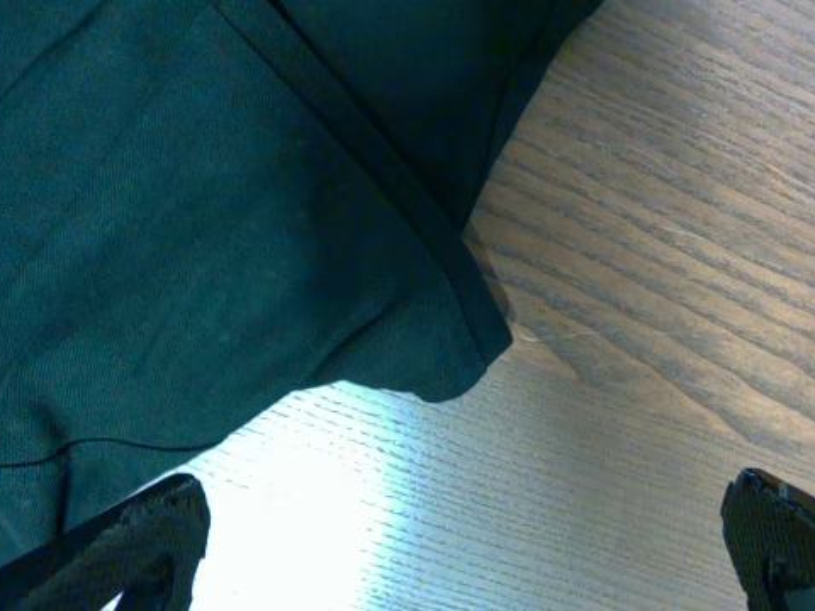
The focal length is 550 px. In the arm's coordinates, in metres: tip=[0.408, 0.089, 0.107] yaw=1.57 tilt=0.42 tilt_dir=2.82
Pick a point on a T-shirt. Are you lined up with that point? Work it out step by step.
T-shirt: pixel (204, 160)
Spot straight below the gripper: (425, 383)
Gap right in the image ≈ -0.072 m
Gap up in the image ≈ 0.075 m
Image right, in the arm's axes = (cos(yaw), sin(yaw)) = (cos(1.57), sin(1.57)) = (0.001, 1.000)
Image up, in the arm's axes = (-sin(yaw), cos(yaw)) = (-1.000, 0.001)
Move = gap right × image right + gap up × image up = -0.072 × (0.001, 1.000) + 0.075 × (-1.000, 0.001) = (-0.075, -0.072) m
Goal = tip + move = (0.408, 0.089) + (-0.075, -0.072) = (0.333, 0.017) m
Distance to move = √((-0.075)² + (-0.072)²) = 0.104 m
Lined up (within 0.02 m)? 0.104 ≥ 0.02, so no
